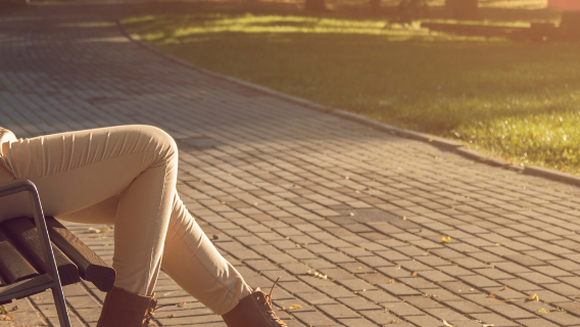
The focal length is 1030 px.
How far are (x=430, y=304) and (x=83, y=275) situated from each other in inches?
91.9

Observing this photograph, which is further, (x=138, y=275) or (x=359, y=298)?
(x=359, y=298)

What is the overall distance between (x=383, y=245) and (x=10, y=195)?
3082mm

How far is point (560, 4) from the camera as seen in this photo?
36.7m

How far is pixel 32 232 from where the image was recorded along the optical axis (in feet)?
11.3

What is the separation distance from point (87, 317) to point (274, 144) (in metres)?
5.06

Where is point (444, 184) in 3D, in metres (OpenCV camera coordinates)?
(1.17, 0.16, 8.03)

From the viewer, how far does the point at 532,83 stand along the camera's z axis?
14.8 meters

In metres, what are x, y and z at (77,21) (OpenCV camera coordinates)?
(-5.53, -3.68, 26.25)

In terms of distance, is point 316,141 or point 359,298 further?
point 316,141

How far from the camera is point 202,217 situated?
268 inches

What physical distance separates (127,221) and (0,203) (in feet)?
1.50

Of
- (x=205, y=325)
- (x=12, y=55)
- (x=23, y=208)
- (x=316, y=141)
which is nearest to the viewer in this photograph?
(x=23, y=208)

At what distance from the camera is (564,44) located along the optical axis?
23.4 m

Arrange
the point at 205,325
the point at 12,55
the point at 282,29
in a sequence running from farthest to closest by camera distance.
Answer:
the point at 282,29 → the point at 12,55 → the point at 205,325

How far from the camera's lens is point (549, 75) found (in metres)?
16.1

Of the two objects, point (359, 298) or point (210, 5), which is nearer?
point (359, 298)

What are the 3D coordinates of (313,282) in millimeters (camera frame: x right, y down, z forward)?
(120, 620, 5422)

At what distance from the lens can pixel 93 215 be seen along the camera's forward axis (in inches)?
153

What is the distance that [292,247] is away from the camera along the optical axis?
6107 millimetres

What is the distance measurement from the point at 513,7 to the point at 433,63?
2777 cm

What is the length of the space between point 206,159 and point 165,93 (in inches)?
187

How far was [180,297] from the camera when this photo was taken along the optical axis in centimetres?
515
